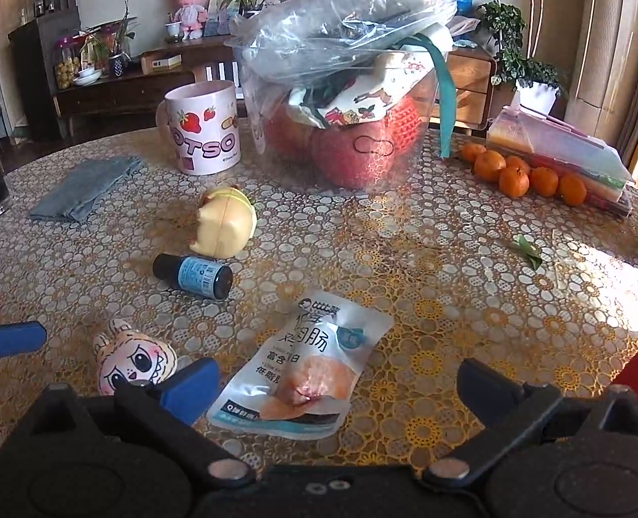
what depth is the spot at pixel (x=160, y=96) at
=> 1.709 m
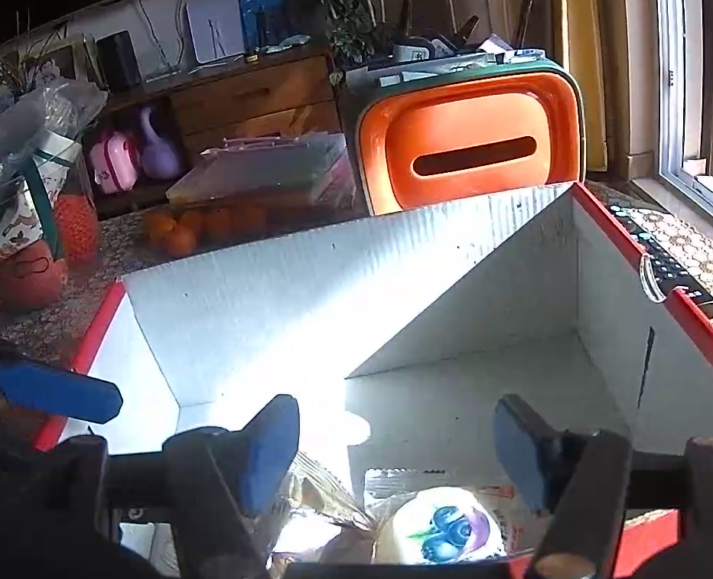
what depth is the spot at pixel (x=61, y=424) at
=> 0.223 m
